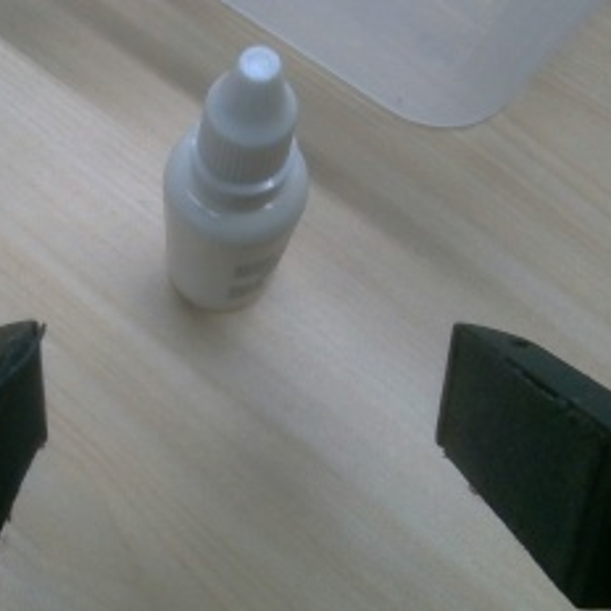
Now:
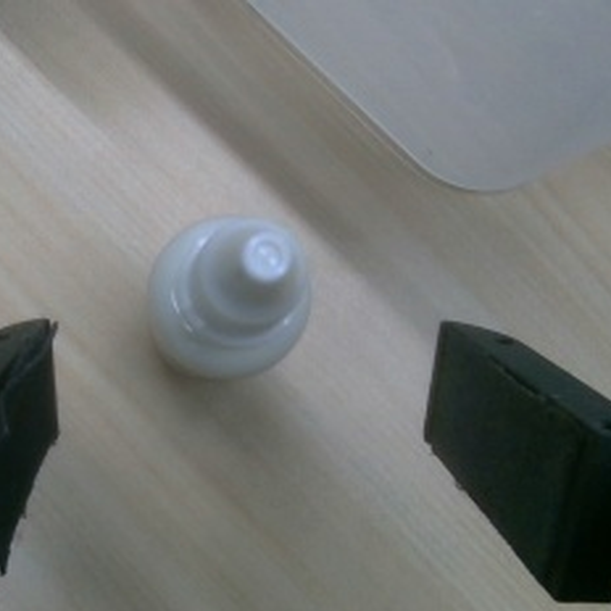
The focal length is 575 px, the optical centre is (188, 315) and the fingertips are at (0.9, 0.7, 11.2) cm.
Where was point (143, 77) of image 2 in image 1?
[143, 71]
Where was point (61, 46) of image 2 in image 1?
[68, 53]
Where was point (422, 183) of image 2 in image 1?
[402, 129]
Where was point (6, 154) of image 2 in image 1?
[27, 142]
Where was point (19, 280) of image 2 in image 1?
[45, 245]
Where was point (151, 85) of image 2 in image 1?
[151, 77]
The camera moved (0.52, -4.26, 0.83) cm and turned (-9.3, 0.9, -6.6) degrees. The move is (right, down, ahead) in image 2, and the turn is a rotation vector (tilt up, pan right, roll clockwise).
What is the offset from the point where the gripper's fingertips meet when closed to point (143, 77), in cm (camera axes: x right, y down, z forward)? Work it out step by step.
Same point in image 1: (143, 71)
Lens distortion: small
Without the rotation = (143, 71) rotated by (9.3, -0.9, 6.6) degrees = (166, -53)
Parallax in y = -53 − 77 = -130 px
Pixels from centre = -53 − 315 = -368 px
Depth = (focal length × move down − pixels from centre × move ahead) / parallax = (575 × (-4.26) − (-368) × 0.83) / (-130) = (-2449.5 − (-305.44)) / (-130) = -2144.06 / (-130) = 16.5 cm
Right of the camera = (x − centre x) × depth / focal length = (143 − 188) × 16.5 / 575 = -1.3 cm
Down from the camera = (y − centre y) × depth / focal length = (77 − 315) × 16.5 / 575 = -6.8 cm
Offset = (right, down, depth) − fingertips = (-1.3, -6.8, 16.5) − (0.9, 0.7, 11.2) = (-2.2, -7.5, 5.3) cm
Between the fingers? no
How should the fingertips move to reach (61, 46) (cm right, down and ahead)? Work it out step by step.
Same point in image 1: (68, 53)
Lens distortion: small
Without the rotation = (68, 53) rotated by (9.3, -0.9, 6.6) degrees = (86, -85)
Parallax in y = -85 − 46 = -131 px
Pixels from centre = -85 − 315 = -400 px
Depth = (focal length × move down − pixels from centre × move ahead) / parallax = (575 × (-4.26) − (-400) × 0.83) / (-131) = (-2449.5 − (-332)) / (-131) = -2117.5 / (-131) = 16.2 cm
Right of the camera = (x − centre x) × depth / focal length = (61 − 188) × 16.2 / 575 = -3.6 cm
Down from the camera = (y − centre y) × depth / focal length = (46 − 315) × 16.2 / 575 = -7.6 cm
Offset = (right, down, depth) − fingertips = (-3.6, -7.6, 16.2) − (0.9, 0.7, 11.2) = (-4.5, -8.3, 5.0) cm
Between the fingers? no
